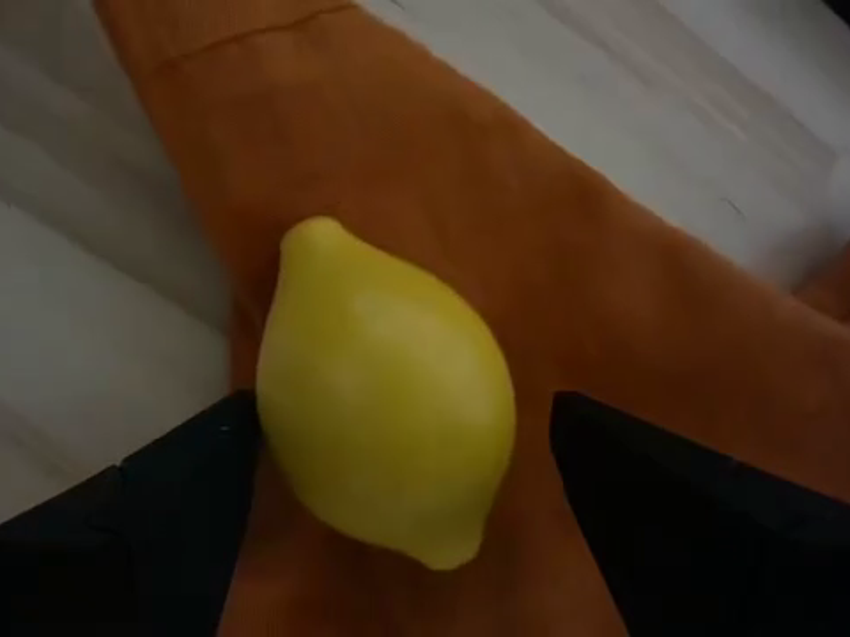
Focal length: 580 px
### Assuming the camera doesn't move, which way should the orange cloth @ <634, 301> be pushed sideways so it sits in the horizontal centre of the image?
Left

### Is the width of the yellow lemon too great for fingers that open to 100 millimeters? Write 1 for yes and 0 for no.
0

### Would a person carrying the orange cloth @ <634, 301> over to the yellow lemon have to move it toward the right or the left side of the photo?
Left

